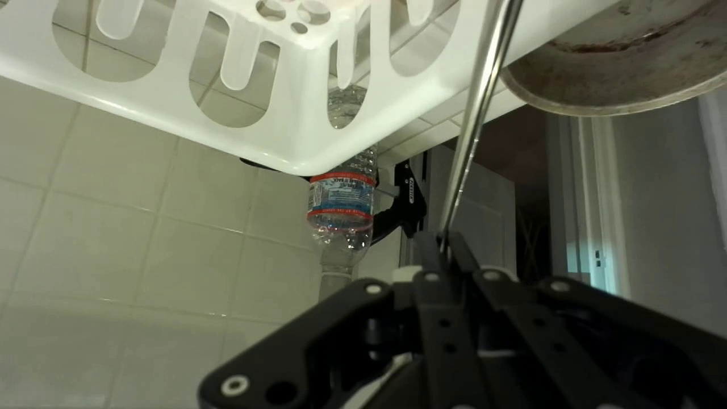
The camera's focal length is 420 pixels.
What's the distance to the point at (357, 190) from the camera position?
394 millimetres
What's the distance to the point at (669, 71) from the camera position?
302 millimetres
For this image, determine the depth of the point at (161, 100).
289 millimetres
